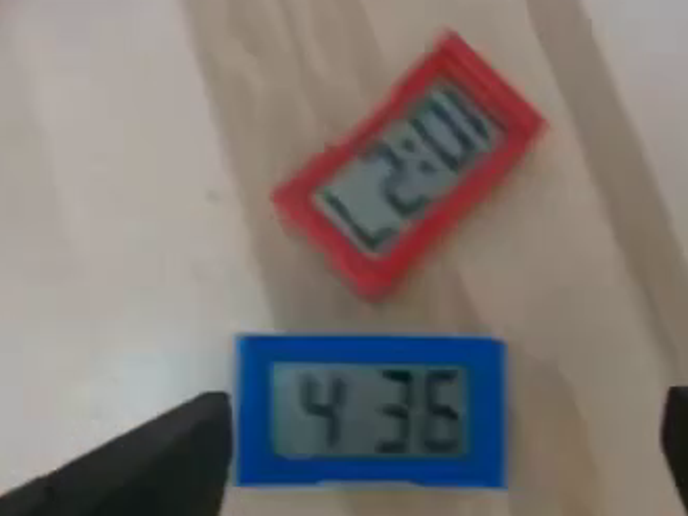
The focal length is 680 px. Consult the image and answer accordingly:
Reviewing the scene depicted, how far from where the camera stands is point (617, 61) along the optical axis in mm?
187

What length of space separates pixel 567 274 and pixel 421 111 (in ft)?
0.189

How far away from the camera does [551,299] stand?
176mm

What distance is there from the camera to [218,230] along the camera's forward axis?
0.593 feet

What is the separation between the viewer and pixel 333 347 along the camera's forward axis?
0.160m

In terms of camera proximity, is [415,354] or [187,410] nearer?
[187,410]

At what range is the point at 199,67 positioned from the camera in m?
0.189

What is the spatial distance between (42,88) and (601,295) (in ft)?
0.518

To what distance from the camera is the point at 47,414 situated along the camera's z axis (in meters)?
0.173

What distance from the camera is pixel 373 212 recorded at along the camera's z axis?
168mm

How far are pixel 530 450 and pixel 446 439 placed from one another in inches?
1.11

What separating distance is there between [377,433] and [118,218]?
87 millimetres

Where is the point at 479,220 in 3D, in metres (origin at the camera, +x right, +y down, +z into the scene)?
(0.037, -0.010, 0.180)

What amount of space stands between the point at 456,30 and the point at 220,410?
132mm

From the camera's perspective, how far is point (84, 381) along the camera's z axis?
0.174m

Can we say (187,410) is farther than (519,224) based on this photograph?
No

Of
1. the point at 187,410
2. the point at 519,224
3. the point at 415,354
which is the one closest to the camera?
the point at 187,410

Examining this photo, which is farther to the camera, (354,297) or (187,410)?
(354,297)

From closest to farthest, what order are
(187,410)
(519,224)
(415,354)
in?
(187,410), (415,354), (519,224)

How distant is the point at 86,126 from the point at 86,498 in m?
0.137

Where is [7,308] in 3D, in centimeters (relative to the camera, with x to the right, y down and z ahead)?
(-8.5, 1.3, 17.8)

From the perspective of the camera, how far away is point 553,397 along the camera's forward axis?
0.561 ft

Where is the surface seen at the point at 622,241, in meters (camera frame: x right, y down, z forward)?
(0.075, -0.004, 0.178)
